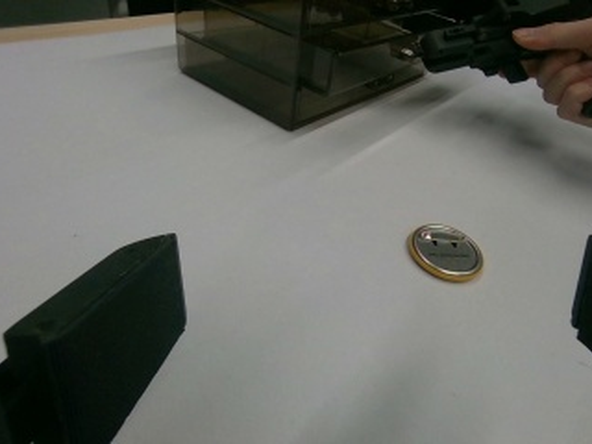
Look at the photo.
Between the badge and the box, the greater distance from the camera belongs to the box.
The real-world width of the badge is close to 42 mm.
